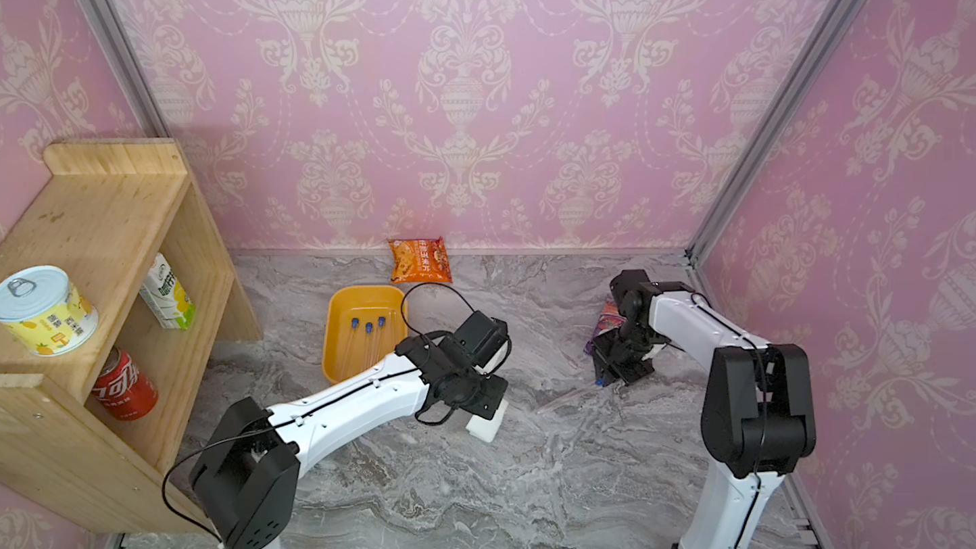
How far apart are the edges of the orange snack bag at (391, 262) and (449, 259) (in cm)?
13.9
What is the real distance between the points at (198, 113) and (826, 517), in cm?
136.3
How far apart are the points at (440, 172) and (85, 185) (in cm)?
64.1
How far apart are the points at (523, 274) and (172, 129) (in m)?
0.811
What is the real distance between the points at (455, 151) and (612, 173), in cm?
34.6
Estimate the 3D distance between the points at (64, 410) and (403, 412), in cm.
34.0
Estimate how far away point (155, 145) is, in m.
0.703
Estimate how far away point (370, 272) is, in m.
1.199
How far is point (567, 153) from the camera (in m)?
1.047
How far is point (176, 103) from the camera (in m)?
0.964
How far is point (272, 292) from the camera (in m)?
1.161
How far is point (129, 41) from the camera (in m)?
0.878
